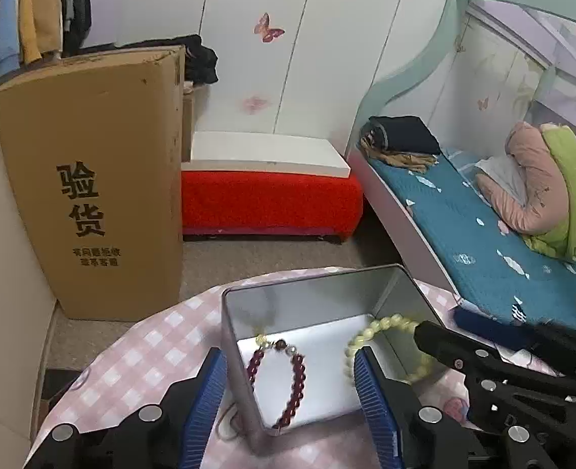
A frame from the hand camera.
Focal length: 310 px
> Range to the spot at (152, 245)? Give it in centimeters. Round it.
around 81 centimeters
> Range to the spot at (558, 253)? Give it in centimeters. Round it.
around 108 centimeters
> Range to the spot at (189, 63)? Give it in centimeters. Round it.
around 93 centimeters
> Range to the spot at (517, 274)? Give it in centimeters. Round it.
around 92 centimeters
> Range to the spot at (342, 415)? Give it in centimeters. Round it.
around 14 centimeters
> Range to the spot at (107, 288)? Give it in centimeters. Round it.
around 87 centimeters
